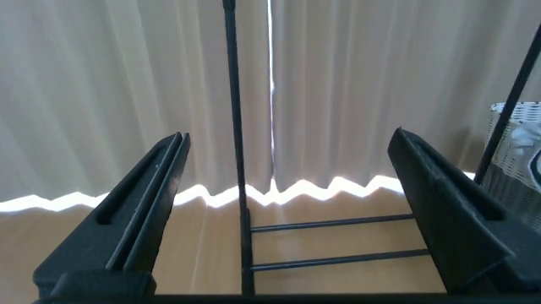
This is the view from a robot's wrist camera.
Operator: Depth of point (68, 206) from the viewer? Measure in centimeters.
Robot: 116.2 cm.
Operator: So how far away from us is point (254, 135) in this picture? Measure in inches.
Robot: 40.4 in.
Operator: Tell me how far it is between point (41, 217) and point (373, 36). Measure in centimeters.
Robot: 141.8 cm.
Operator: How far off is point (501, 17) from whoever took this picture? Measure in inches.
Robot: 34.0 in.
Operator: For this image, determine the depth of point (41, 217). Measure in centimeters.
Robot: 111.6 cm.
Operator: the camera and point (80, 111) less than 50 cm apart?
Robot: No.
